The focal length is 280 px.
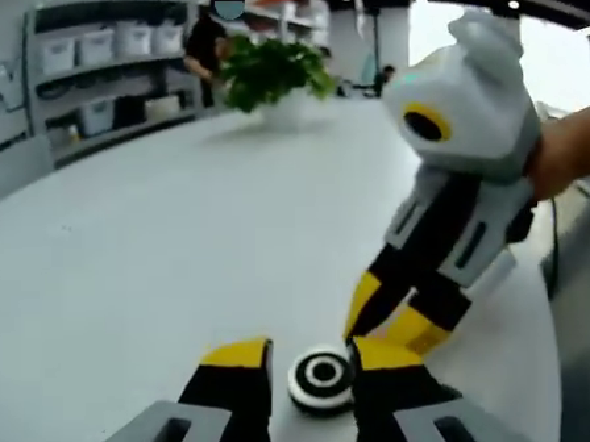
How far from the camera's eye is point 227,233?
307 millimetres

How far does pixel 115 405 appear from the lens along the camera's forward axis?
4.84 inches

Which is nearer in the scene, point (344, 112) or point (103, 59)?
point (344, 112)

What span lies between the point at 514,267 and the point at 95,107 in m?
2.432

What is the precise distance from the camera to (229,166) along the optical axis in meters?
0.523

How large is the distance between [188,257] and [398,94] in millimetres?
238

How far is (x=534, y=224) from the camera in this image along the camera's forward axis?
27.6cm

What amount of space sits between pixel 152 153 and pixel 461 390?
31.76 inches

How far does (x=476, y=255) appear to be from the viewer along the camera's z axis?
0.380ft

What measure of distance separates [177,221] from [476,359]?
1.135ft

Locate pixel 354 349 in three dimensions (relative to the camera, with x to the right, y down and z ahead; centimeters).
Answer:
(2.3, 5.1, 10.1)

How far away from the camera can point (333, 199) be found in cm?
36.9

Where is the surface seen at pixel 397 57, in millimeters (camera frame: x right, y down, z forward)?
(1864, -3007, 4288)

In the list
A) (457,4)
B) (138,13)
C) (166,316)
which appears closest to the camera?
(166,316)

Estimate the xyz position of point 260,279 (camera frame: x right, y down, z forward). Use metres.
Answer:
(-0.030, 0.050, 0.237)

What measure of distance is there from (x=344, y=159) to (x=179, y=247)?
35.4cm

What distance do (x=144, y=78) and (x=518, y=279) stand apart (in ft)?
9.776

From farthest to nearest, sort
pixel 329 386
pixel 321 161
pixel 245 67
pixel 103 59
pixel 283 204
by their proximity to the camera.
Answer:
pixel 103 59 > pixel 245 67 > pixel 321 161 > pixel 283 204 > pixel 329 386

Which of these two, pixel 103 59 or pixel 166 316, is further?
pixel 103 59

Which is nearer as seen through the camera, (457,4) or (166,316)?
(166,316)

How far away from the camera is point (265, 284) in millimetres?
232

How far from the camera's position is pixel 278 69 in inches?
26.40

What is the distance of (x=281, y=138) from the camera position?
0.700 meters
